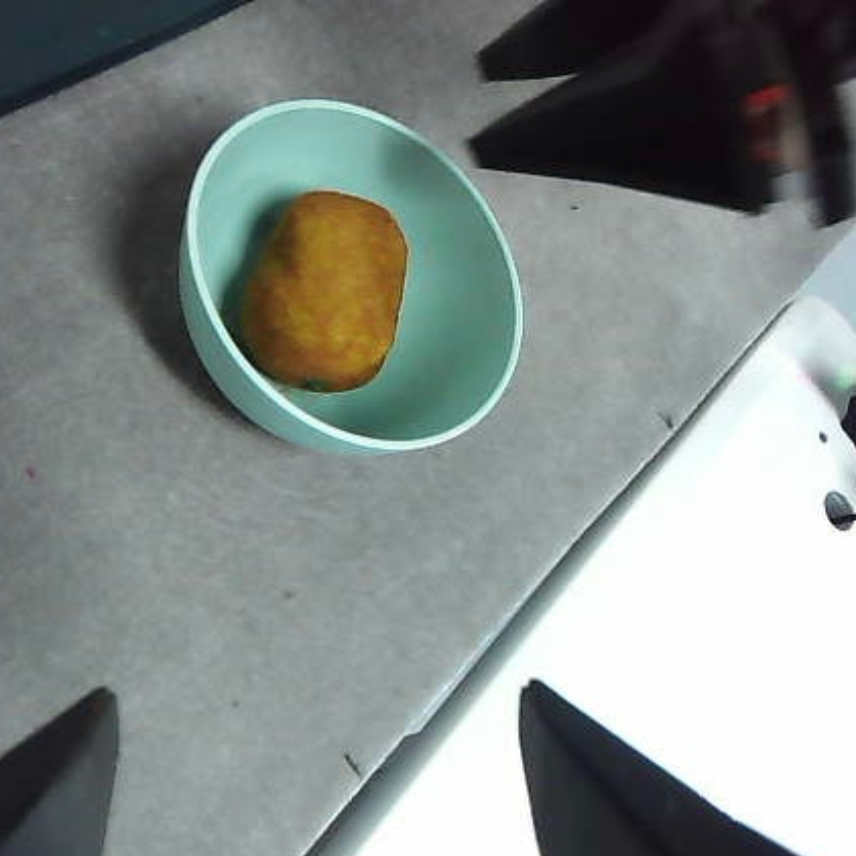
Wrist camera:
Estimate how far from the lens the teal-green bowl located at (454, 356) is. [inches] 13.0 inches.
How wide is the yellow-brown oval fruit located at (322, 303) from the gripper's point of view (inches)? 2.0 inches.
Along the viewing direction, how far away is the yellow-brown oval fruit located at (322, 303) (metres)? 0.300 metres.
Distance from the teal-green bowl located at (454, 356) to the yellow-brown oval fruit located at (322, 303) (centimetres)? 5.8 centimetres.
